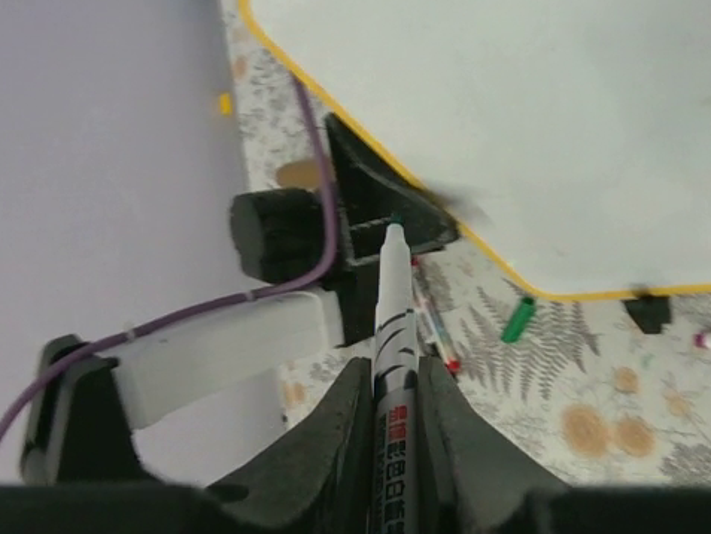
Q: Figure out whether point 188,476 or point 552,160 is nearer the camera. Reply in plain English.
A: Looking at point 552,160 and point 188,476, what sits nearer the lens is point 552,160.
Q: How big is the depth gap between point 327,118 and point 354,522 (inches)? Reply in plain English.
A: The range offset of point 327,118 beyond point 354,522 is 12.9 inches.
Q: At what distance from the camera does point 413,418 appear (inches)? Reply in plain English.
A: The z-distance from the camera to point 413,418 is 4.6 inches.
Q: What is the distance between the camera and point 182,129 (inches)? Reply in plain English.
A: In camera coordinates, point 182,129 has a depth of 35.1 inches.
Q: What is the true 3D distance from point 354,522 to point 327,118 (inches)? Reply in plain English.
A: The distance from point 354,522 to point 327,118 is 13.9 inches.
